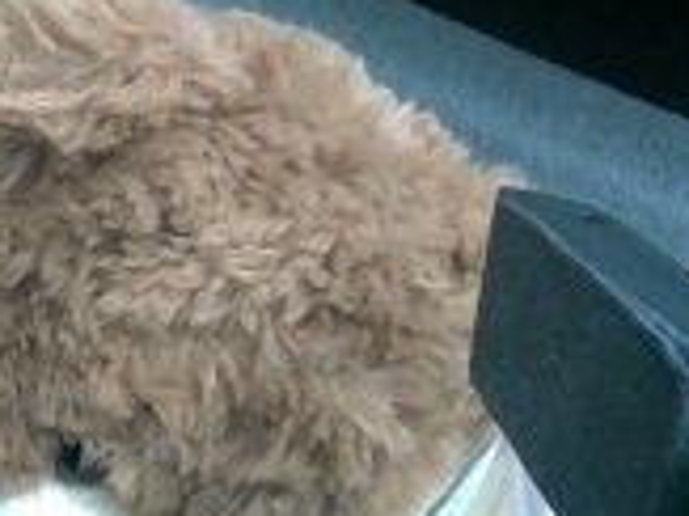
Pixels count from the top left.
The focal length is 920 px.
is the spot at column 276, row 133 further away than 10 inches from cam No.
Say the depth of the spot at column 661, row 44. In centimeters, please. Estimated at 134.3 centimeters.
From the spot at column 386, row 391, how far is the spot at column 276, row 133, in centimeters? Estimated: 4.6 centimeters.
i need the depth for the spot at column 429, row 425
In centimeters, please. It's 16.0 centimeters away.
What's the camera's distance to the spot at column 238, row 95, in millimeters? Its depth is about 152 millimeters.
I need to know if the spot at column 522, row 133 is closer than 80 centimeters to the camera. No.
